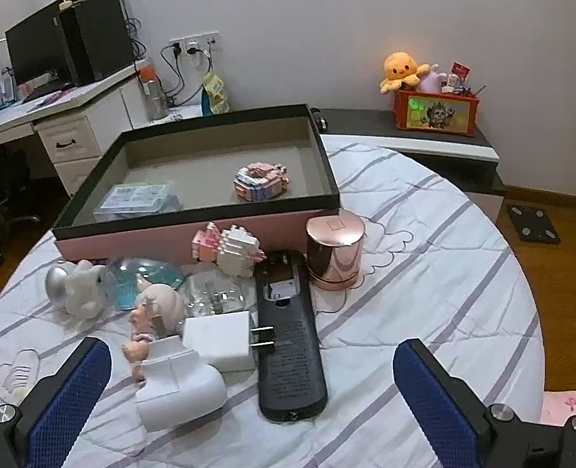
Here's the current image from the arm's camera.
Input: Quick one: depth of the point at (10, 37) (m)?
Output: Approximately 1.107 metres.
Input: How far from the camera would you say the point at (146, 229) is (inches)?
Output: Looks like 11.1 inches.
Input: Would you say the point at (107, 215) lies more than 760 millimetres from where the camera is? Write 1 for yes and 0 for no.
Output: 0
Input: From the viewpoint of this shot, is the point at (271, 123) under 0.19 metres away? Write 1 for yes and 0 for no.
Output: 0
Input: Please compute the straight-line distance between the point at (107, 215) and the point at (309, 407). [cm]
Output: 27.4 centimetres
